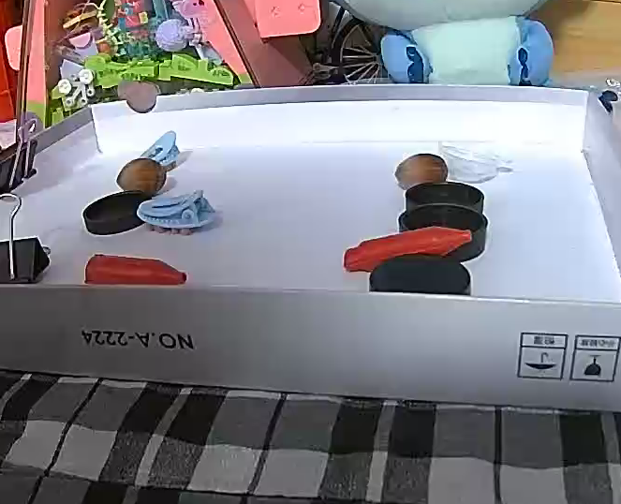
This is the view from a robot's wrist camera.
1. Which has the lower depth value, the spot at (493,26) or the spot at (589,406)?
spot at (589,406)
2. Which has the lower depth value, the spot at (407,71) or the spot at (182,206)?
spot at (182,206)
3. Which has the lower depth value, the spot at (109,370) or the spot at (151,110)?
spot at (109,370)
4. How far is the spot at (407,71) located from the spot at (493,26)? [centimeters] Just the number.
5.3
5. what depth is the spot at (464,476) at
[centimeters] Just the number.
16.0
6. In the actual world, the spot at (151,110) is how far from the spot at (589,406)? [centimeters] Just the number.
32.0
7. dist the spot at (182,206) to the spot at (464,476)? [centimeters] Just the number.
18.1
